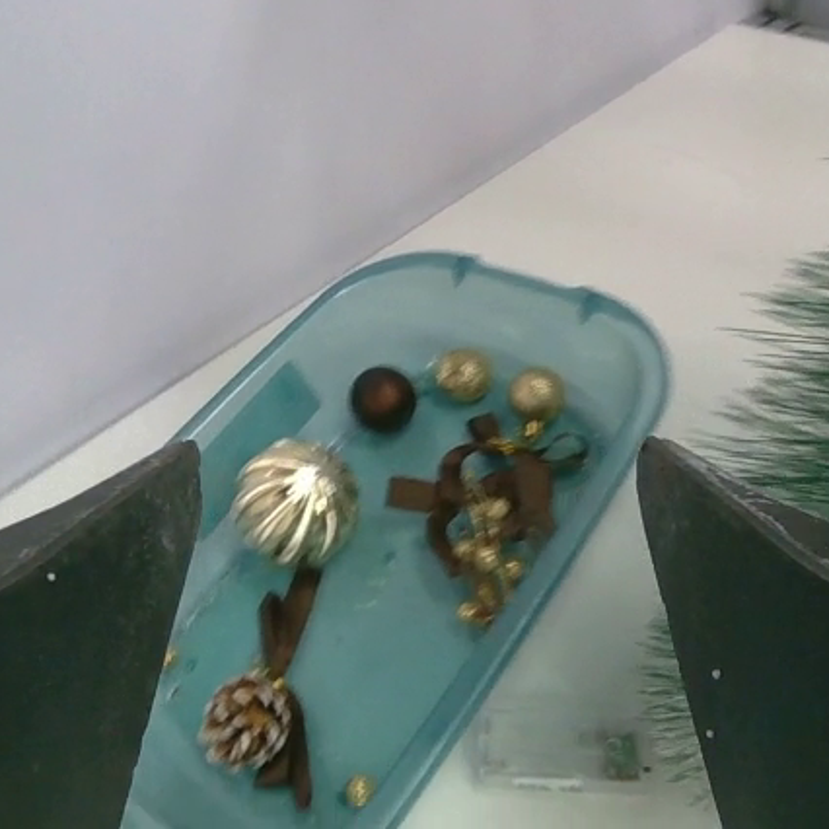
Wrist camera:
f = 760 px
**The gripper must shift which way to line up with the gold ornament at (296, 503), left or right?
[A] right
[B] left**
B

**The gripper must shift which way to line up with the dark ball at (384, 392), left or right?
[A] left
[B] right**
A

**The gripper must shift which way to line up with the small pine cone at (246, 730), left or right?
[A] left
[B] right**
A

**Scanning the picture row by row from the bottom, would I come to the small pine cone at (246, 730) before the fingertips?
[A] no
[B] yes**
B

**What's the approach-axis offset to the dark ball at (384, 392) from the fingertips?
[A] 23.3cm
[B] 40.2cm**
A

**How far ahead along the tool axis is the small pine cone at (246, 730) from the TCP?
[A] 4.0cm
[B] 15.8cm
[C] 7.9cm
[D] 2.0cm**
D

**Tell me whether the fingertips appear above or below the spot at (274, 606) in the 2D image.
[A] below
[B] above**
B

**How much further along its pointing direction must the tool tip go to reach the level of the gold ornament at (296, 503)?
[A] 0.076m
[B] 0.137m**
B

